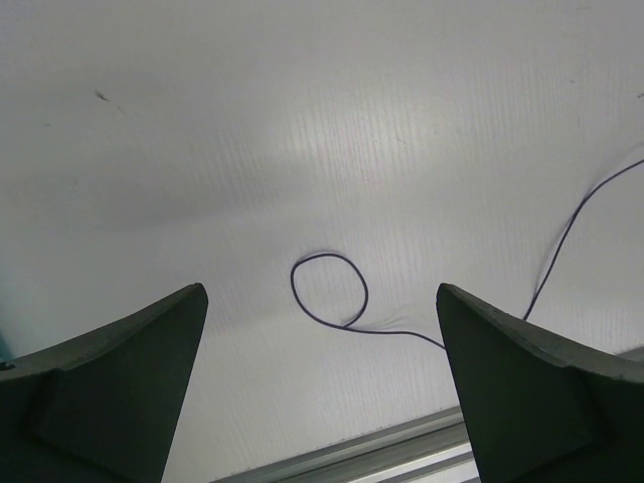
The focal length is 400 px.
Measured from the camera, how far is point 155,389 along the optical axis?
107mm

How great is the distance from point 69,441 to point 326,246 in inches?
7.87

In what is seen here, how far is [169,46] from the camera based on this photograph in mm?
217

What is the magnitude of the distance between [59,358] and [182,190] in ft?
0.560

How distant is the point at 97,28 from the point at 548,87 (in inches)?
10.90

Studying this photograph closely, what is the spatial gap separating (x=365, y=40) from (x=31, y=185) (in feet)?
0.692

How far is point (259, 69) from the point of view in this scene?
228 mm

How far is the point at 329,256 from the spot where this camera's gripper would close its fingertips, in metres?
0.114

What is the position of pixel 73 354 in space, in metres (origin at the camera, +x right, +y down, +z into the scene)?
(-0.053, 0.022, 0.082)

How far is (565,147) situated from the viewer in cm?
27.4

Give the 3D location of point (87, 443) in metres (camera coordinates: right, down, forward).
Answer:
(-0.047, 0.038, 0.077)

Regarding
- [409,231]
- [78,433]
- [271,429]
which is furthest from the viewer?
[271,429]

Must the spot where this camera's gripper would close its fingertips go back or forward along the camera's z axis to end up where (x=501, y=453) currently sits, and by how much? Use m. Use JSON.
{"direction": "back", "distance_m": 0.052}

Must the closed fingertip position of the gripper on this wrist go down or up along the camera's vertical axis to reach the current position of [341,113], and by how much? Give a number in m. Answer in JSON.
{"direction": "up", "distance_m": 0.100}

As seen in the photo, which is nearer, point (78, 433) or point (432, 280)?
point (78, 433)

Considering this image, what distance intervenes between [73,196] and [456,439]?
33.2cm

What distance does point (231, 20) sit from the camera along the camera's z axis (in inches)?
8.62

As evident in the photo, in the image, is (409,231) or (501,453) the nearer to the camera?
(501,453)

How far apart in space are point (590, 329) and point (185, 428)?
325 millimetres

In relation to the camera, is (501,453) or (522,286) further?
(522,286)

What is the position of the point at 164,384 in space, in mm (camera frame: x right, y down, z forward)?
(-46, 39, 112)

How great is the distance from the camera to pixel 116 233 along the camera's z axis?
0.778 feet

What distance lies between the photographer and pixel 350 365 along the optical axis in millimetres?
289

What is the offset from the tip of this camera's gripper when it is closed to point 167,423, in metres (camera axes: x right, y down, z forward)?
(-0.044, 0.034, -0.035)

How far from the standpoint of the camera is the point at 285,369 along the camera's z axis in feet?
0.921

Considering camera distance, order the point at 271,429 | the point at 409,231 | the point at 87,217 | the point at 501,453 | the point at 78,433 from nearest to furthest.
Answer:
the point at 78,433 < the point at 501,453 < the point at 87,217 < the point at 409,231 < the point at 271,429

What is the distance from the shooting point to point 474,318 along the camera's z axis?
11.4cm
